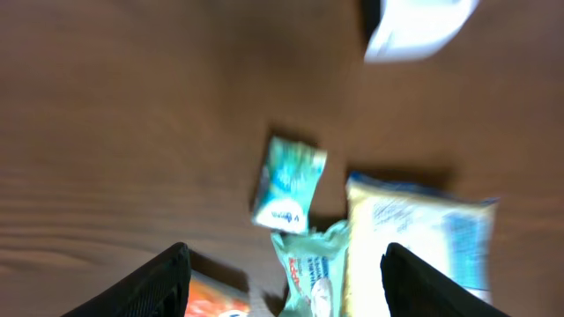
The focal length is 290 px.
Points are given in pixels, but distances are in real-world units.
direct distance the spot at (x=360, y=269)–the spot at (x=196, y=123) - 20.2 centimeters.
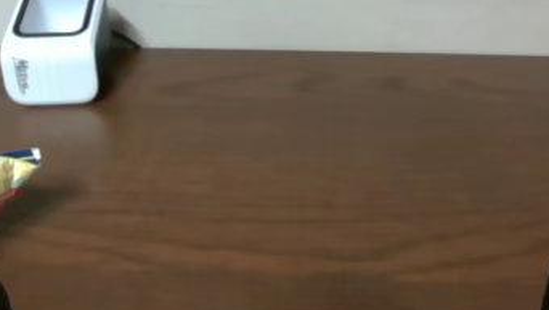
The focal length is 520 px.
direct distance the spot at (x=342, y=225)–the spot at (x=154, y=185) - 14.3 centimeters.
